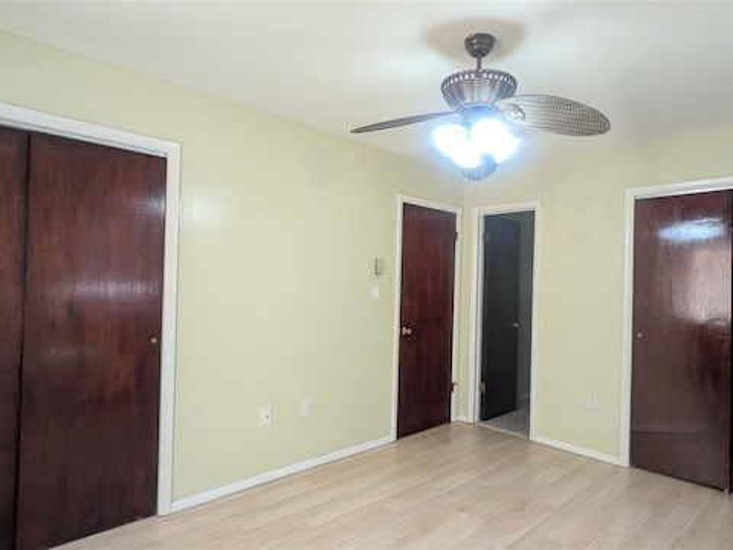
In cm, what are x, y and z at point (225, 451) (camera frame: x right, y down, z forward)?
(-84, 106, 293)

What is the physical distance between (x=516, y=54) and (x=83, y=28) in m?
1.89

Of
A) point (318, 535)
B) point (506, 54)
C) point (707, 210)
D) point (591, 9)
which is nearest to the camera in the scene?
point (591, 9)

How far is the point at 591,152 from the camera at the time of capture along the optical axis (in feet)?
11.8

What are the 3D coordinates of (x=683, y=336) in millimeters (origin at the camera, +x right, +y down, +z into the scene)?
(2191, 428, 3120)

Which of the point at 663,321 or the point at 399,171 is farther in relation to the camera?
the point at 399,171

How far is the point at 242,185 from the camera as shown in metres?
2.97

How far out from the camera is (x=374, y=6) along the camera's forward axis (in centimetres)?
179

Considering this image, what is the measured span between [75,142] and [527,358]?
4586 mm

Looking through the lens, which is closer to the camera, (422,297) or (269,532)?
(269,532)

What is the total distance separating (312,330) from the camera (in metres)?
3.35

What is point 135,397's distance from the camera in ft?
8.62

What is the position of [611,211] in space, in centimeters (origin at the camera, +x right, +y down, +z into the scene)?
(187, -48, 347)

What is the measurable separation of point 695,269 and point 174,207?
3319mm

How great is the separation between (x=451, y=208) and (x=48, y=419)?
3273mm

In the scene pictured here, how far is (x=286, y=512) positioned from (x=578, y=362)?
7.86 feet

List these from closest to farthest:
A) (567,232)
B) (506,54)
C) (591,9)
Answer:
1. (591,9)
2. (506,54)
3. (567,232)

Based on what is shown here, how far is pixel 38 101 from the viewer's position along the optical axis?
2.32 m

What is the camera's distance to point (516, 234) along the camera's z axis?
4.84m

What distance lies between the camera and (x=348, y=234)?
140 inches

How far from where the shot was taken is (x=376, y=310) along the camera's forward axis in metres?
3.76

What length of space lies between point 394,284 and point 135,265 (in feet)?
6.35

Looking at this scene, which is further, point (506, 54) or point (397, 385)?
point (397, 385)
